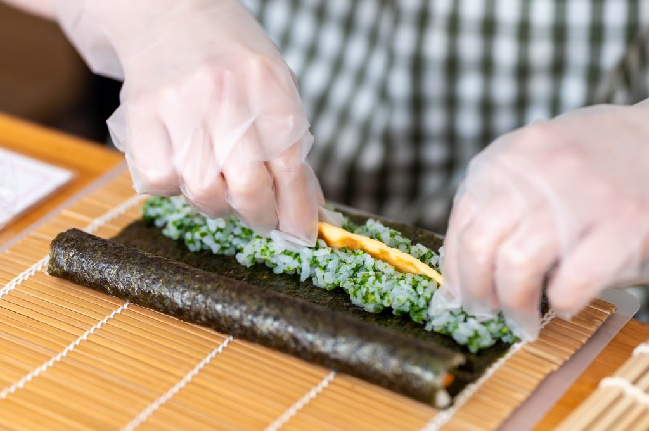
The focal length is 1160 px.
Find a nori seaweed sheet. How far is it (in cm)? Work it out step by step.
Position in the image: (255, 311)
Edges: (54, 242), (443, 375)
Size in pixels = sqrt((443 - 54)^2 + (375 - 242)^2) = 411 px
Real size ≈ 18.4 cm
Distance = focal length * real size / size in pixels = 1160 * 18.4 / 411 = 51.9 cm
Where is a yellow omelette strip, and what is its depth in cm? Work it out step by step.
Position in the image: (375, 250)
Edges: (318, 228), (442, 278)
Size in pixels = sqrt((442 - 318)^2 + (278 - 228)^2) = 134 px
Real size ≈ 6.5 cm
Distance = focal length * real size / size in pixels = 1160 * 6.5 / 134 = 56.3 cm
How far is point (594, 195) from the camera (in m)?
0.47
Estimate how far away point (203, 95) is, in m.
0.54
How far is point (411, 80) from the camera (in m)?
0.73
